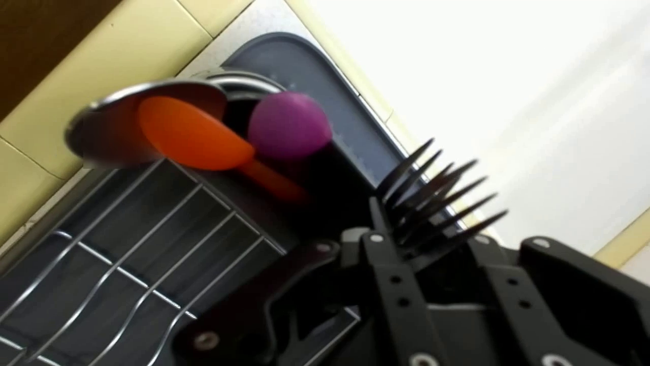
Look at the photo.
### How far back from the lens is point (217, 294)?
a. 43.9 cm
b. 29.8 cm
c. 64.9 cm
b

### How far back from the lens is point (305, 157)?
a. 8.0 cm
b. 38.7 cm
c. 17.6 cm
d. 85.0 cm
c

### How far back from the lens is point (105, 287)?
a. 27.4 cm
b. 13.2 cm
a

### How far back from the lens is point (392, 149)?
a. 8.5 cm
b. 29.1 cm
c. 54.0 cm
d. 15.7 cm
b

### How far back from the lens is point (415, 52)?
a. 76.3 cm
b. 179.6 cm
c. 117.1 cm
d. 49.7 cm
d

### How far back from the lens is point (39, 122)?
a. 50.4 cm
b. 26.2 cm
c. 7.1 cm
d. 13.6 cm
b

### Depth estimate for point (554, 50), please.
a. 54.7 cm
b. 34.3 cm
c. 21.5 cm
a

